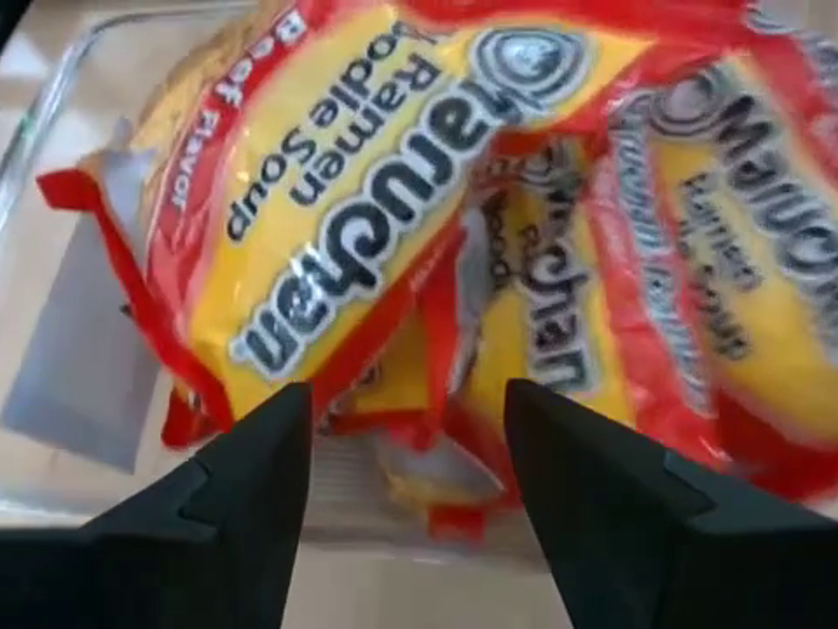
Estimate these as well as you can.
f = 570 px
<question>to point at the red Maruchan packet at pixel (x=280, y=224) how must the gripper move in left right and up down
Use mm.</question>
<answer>left: 26 mm / up: 32 mm</answer>
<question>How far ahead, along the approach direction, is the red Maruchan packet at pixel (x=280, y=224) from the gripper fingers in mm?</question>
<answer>20 mm</answer>
